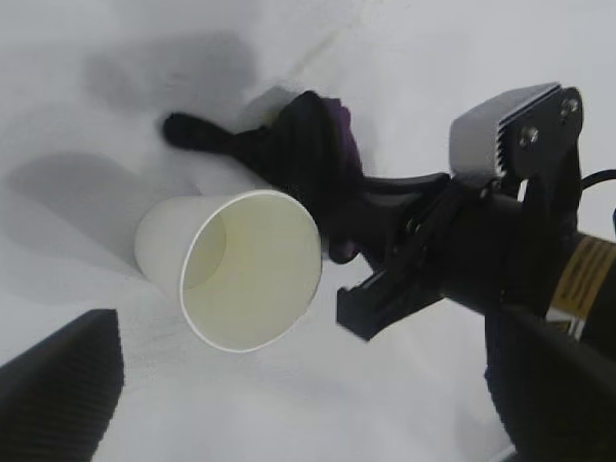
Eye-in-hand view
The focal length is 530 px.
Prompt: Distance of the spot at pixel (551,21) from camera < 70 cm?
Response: Yep

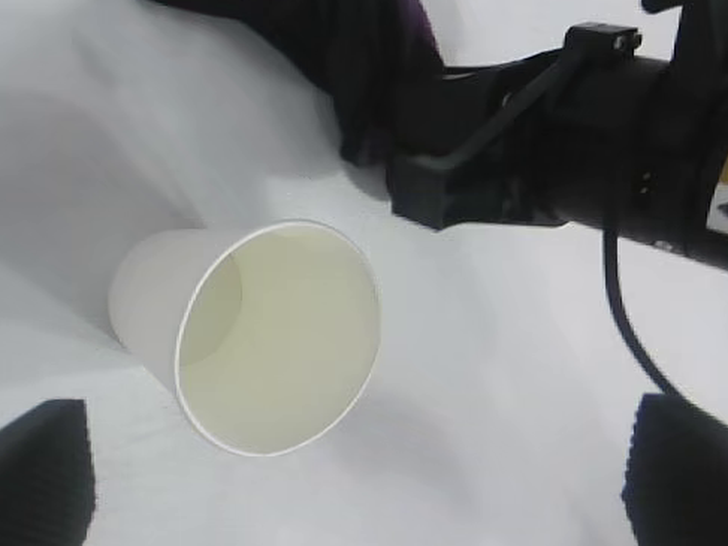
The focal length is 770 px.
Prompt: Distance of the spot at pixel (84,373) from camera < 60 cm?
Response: Yep

